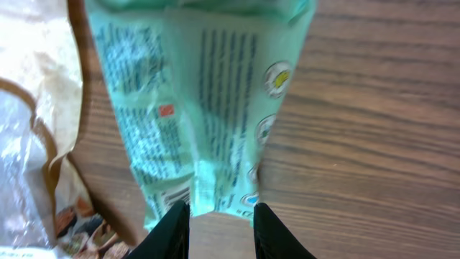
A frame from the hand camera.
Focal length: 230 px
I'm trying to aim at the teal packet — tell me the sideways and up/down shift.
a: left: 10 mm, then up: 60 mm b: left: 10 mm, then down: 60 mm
a
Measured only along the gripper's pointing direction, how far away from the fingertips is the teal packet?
8 mm
